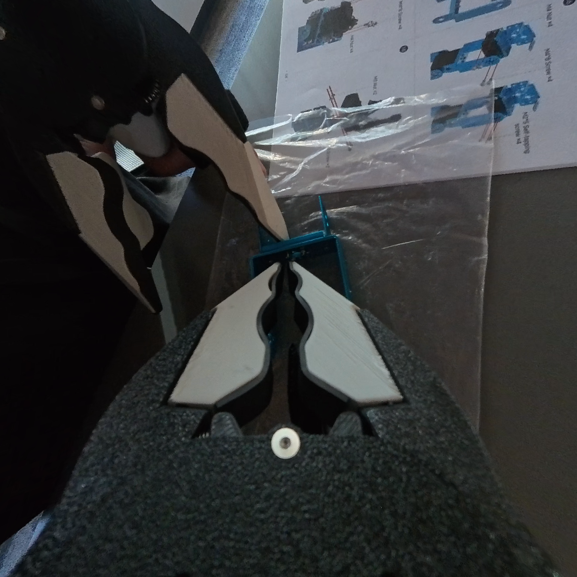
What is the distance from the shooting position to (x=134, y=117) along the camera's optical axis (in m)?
0.139

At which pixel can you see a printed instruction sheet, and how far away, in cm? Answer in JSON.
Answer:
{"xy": [406, 78], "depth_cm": 16.4}

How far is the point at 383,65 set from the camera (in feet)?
0.561

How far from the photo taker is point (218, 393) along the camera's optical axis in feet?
0.215

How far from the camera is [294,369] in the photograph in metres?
0.157

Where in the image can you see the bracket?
[341,268]

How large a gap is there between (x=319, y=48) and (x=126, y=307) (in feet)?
0.887

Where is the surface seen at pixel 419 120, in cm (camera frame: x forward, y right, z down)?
(15.7, 8.5, -10.9)

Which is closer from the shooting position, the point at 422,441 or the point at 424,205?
the point at 422,441

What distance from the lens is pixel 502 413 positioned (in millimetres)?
120

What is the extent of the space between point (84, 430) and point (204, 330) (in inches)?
8.67

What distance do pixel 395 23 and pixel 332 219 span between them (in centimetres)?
14.9

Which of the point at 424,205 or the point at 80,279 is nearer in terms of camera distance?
the point at 424,205

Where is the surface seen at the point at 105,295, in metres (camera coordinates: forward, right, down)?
(0.206, -0.156, 0.006)

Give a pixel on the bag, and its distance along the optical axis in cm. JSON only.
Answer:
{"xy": [421, 249], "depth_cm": 14.5}

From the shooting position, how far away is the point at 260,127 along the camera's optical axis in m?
0.199

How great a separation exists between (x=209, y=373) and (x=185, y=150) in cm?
12.7

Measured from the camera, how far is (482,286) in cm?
13.1

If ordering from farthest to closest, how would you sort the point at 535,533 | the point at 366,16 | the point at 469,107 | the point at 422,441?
1. the point at 366,16
2. the point at 469,107
3. the point at 535,533
4. the point at 422,441

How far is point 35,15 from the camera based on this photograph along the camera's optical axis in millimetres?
104
